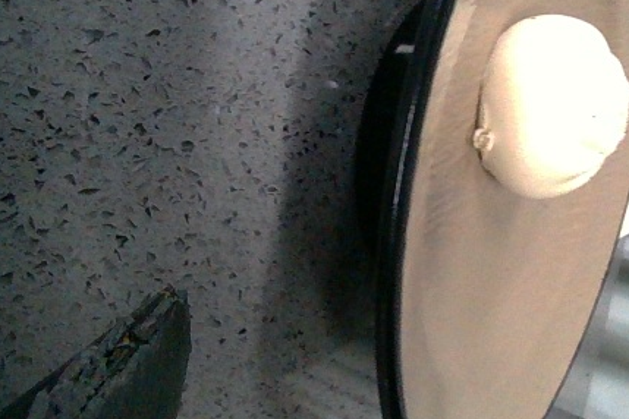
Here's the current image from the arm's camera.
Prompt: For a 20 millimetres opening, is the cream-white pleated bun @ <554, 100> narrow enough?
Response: no

